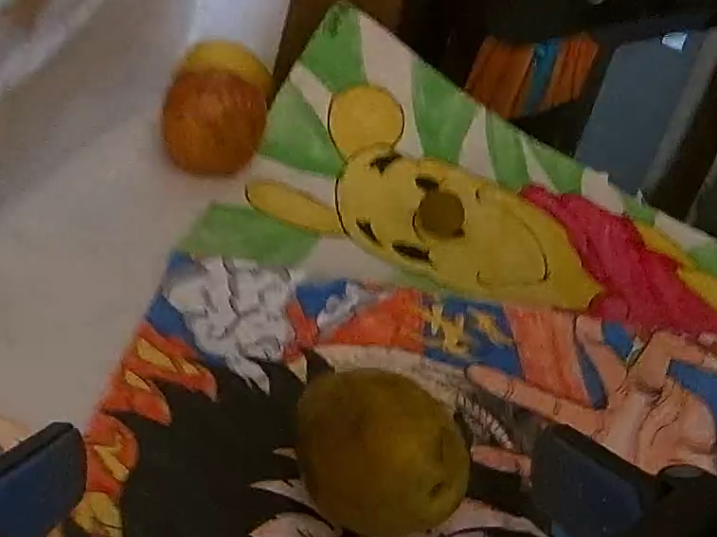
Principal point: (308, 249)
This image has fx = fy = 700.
Find the reddish apple in the camera frame (x forward, y left, z up) and report its coordinates in m.

0.384, 0.053, 0.075

Locate the yellow bear drawing in 3D relative to the camera. Output x, y, z in m, where the axes are x forward, y left, z up.

0.422, -0.089, 0.024

What are the camera-frame x, y, z coordinates of the cartoon poster, in m? The axes are x forward, y left, z up.

0.286, -0.136, -0.066

